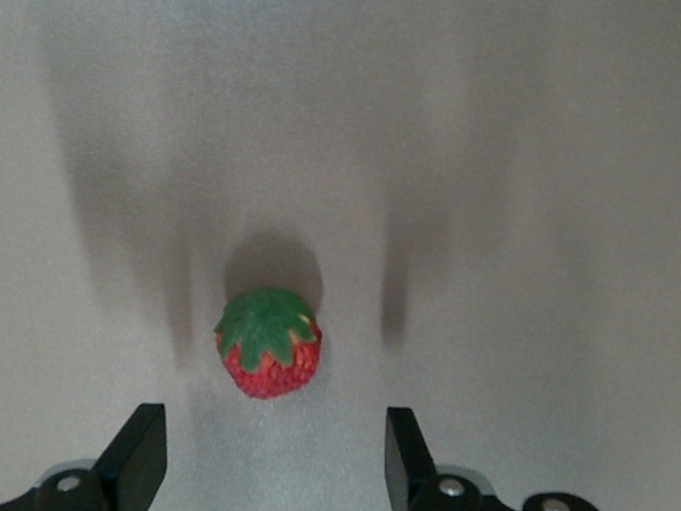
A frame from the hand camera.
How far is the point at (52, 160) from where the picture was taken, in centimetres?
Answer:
15.8cm
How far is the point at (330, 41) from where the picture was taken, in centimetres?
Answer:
15.5cm
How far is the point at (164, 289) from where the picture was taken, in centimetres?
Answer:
17.1cm
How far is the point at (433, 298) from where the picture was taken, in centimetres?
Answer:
17.8cm
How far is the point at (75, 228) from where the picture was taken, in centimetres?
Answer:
16.4cm
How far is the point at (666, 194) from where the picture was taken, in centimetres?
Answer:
17.4cm
